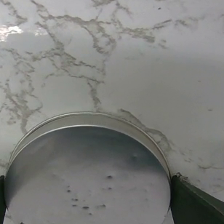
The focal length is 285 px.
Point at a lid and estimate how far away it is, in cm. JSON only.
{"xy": [87, 191], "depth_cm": 13.9}
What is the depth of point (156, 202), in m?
0.143
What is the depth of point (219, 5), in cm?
11.0
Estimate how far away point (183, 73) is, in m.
0.124
